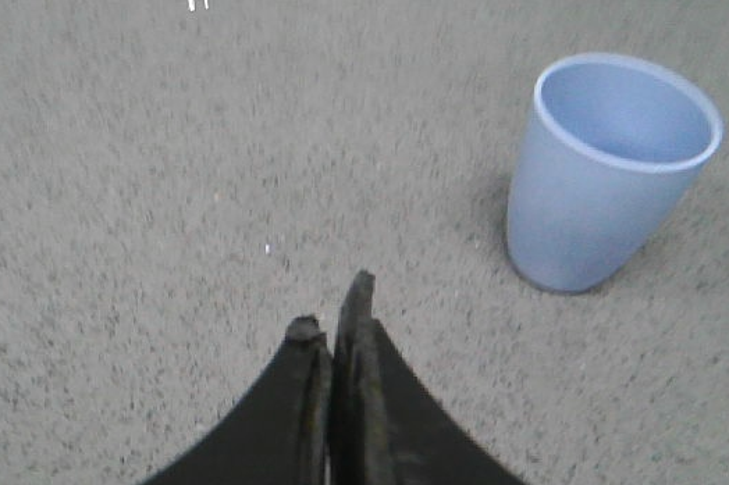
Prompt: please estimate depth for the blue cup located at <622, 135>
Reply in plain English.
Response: It's about 34.2 centimetres away.

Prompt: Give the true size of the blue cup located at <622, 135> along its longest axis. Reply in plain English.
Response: Estimated 11.8 centimetres.

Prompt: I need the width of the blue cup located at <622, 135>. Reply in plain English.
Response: Maybe 7.1 centimetres.

